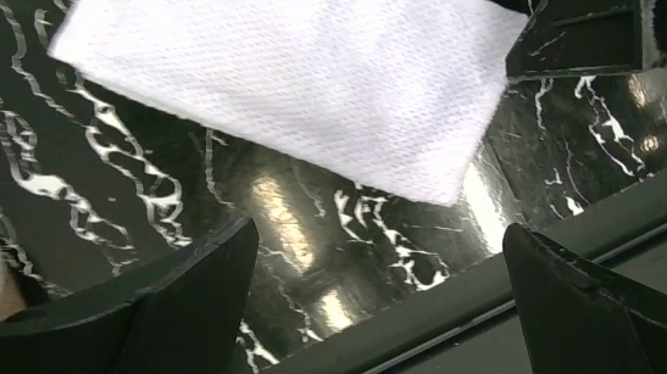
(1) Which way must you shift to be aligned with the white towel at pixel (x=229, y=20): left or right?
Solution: Left
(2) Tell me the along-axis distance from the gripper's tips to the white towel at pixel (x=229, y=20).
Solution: 6.6 in
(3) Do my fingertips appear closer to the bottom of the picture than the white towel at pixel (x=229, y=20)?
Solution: Yes
